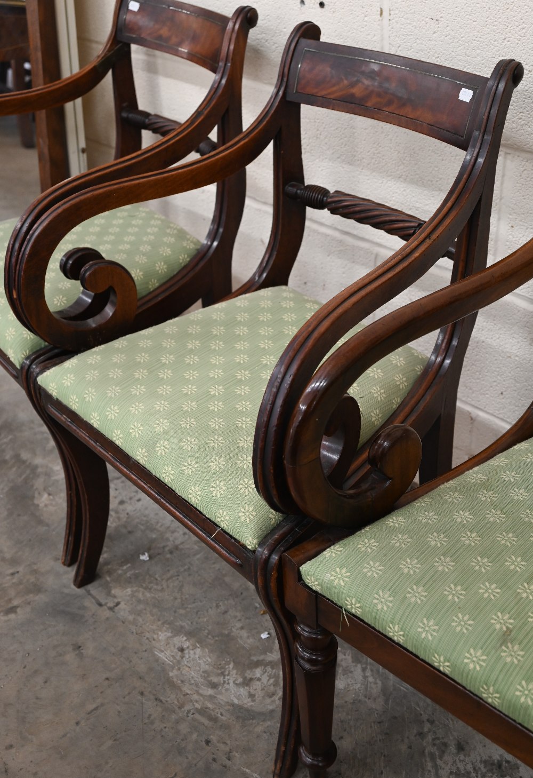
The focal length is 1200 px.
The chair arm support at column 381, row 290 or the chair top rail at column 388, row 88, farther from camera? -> the chair top rail
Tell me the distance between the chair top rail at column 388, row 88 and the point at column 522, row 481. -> 0.73 meters
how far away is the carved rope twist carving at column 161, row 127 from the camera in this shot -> 2.60 meters
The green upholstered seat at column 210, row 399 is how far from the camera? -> 1.95 meters
